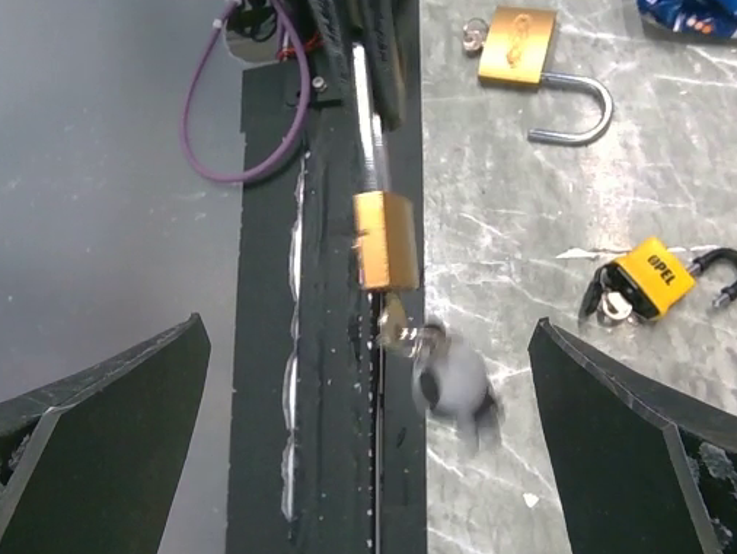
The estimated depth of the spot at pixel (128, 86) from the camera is 57 cm.
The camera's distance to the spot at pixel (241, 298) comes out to 48 cm.
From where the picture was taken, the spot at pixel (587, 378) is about 11 cm away.
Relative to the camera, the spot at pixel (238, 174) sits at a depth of 51 cm.
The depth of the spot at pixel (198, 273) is 50 cm.
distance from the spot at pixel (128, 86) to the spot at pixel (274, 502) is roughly 42 cm
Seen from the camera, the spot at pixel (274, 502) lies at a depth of 44 cm.
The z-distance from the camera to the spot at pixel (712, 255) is 39 cm.
